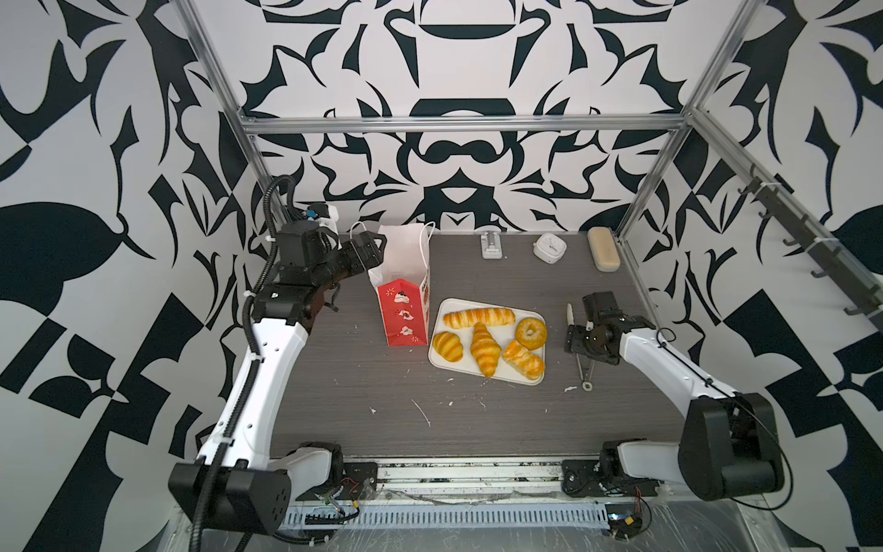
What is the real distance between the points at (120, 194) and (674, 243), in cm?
129.7
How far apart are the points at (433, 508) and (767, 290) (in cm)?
82.6
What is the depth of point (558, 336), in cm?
97.4
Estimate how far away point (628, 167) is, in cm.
109.2
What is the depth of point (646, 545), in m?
0.682
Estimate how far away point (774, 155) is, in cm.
70.8
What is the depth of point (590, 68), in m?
0.863
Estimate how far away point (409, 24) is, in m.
0.786
